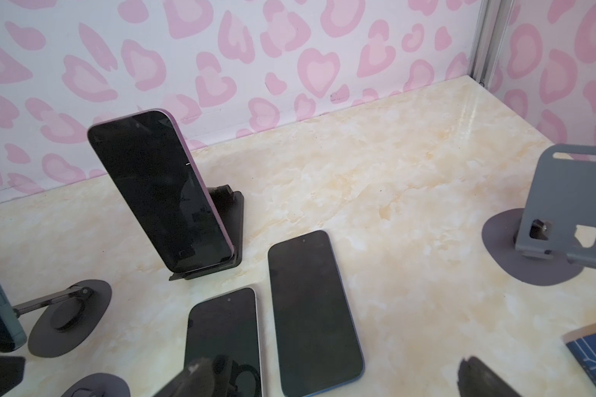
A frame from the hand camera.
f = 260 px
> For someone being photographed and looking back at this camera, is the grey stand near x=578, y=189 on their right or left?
left
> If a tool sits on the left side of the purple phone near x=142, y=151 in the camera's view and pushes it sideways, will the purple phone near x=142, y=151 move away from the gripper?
no
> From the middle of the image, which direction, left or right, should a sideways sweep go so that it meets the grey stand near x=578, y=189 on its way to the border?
right
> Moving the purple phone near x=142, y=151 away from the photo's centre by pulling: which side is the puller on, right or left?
left
